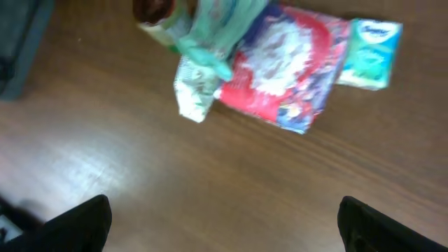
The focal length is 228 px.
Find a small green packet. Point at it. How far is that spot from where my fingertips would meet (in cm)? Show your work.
Where the fingertips would meet: pixel (222, 209), depth ≈ 9.5 cm
Small green packet: pixel (371, 45), depth ≈ 25.7 cm
Forward = object depth - fingertip depth = 25.7 - 9.5 = 16.2 cm
Right of the fingertips ≈ 17.1 cm
Down from the fingertips ≈ -12.6 cm
Total distance = √(forward² + right² + down²) = √(16.2² + 17.1² + (-12.6)²) = 26.7 cm
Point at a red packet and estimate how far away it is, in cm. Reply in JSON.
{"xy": [284, 73], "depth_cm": 25.3}
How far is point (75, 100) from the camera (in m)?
0.416
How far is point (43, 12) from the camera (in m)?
0.434
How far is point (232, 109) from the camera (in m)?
0.329
